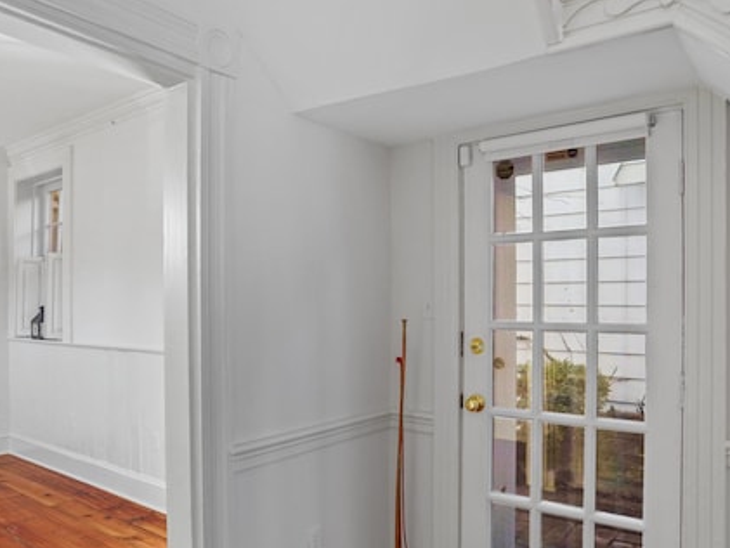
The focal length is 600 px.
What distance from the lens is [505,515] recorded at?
248 cm

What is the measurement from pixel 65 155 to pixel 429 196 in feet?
10.7

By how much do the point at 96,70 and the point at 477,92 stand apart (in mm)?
2348

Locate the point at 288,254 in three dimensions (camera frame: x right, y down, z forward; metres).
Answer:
(-0.29, -0.07, 2.28)

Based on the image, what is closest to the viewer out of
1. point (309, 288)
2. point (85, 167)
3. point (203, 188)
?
point (203, 188)

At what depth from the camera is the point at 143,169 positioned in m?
3.98

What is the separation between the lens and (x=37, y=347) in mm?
4850

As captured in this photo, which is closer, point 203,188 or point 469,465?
point 203,188

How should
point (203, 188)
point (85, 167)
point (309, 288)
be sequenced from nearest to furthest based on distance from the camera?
point (203, 188) → point (309, 288) → point (85, 167)

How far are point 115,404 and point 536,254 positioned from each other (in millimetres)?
3086

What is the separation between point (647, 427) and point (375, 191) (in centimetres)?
148

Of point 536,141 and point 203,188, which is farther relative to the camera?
point 536,141

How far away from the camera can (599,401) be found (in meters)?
2.29

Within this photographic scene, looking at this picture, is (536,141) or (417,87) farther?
(536,141)

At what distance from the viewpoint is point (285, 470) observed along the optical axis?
7.25ft

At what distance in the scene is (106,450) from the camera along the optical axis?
4.12 metres

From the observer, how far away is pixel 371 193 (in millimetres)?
2738

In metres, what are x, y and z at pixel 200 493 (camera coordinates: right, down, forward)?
(-0.53, 0.71, 1.88)

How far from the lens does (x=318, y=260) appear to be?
2.42m

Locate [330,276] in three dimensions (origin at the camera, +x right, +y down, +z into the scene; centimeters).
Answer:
(-14, 1, 248)

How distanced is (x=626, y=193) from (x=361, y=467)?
1.55 m

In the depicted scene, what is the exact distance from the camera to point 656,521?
2140 mm

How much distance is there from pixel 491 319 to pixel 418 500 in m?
0.90
